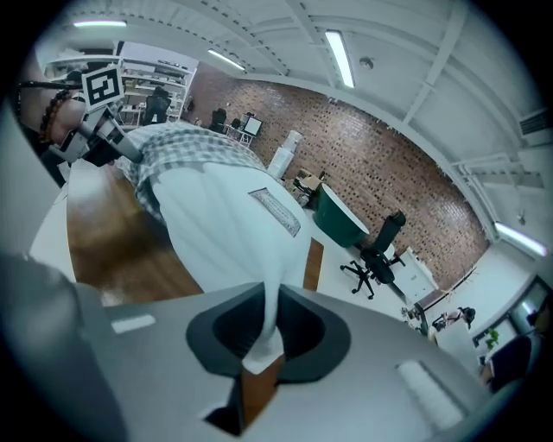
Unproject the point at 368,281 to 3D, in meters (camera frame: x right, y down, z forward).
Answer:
(1.536, 1.022, 1.727)

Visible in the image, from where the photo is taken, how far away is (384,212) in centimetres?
244.2

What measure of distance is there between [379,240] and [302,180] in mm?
1918

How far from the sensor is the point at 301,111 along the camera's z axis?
2.801m

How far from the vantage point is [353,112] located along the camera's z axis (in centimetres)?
222.2

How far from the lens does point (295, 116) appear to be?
2.923m

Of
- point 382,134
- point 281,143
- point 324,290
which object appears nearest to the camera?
point 324,290

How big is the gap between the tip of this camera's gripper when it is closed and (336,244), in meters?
2.716

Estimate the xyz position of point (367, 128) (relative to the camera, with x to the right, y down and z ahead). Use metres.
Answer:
(2.083, -2.013, 2.181)

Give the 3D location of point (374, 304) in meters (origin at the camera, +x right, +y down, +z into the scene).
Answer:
(1.648, 1.398, 1.595)

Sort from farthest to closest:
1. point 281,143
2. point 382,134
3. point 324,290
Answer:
point 281,143 → point 382,134 → point 324,290

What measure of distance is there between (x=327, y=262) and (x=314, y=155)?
247.8cm

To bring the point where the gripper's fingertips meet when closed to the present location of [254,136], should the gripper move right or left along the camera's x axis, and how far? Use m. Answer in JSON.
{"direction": "left", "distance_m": 0.553}

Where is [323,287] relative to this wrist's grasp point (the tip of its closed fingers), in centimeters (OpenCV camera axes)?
(62.3, 78.9, 134.3)

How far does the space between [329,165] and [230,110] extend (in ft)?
13.553

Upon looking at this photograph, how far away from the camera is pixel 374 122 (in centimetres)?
206.2

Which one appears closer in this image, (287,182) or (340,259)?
(340,259)

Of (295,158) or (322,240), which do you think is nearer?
(322,240)

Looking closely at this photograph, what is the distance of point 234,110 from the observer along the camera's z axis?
12.431ft

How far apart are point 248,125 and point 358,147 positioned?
9.557ft

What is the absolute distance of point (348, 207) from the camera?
2.834m

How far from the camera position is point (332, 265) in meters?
1.867

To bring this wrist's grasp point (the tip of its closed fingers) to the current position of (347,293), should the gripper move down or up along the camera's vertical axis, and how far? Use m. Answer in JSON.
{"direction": "down", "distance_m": 0.987}

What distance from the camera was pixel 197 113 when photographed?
482.7 cm

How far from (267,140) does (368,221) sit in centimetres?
345.4

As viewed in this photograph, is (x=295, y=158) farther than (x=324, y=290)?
Yes

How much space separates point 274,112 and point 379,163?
121.27 inches
